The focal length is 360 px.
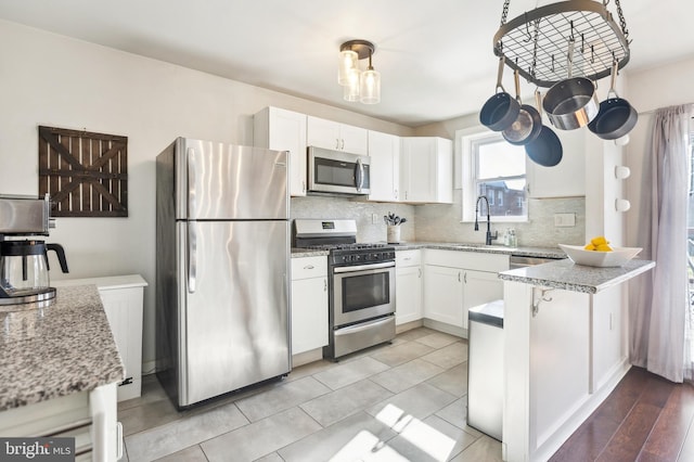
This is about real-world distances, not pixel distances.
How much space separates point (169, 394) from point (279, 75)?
101 inches

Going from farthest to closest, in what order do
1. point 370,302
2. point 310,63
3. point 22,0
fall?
point 370,302 > point 310,63 > point 22,0

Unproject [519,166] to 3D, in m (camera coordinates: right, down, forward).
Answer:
(1.82, -0.68, 3.78)

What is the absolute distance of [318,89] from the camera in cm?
335

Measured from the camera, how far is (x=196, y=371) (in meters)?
2.28

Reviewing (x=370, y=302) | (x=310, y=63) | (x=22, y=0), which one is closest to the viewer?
(x=22, y=0)

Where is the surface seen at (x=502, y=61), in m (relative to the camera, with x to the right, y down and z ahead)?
(0.63, -0.69, 1.46)

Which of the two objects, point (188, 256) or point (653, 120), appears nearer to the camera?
point (188, 256)

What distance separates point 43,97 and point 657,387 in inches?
184

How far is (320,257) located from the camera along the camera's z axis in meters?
3.04

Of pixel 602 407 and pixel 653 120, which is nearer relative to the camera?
pixel 602 407

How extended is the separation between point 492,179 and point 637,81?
1.45 metres

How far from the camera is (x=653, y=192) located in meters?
2.76

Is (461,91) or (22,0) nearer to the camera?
(22,0)

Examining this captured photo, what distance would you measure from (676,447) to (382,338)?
2044 millimetres

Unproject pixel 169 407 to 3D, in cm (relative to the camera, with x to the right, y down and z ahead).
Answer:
(-114, 114, 232)

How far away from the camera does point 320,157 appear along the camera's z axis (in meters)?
3.31

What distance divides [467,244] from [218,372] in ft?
9.22

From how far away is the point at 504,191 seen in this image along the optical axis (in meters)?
3.89

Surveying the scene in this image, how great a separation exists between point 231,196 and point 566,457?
2.39 metres

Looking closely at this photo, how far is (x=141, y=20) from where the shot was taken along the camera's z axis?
2.21 metres

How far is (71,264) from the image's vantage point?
2479 millimetres

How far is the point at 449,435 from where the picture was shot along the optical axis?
2000 millimetres
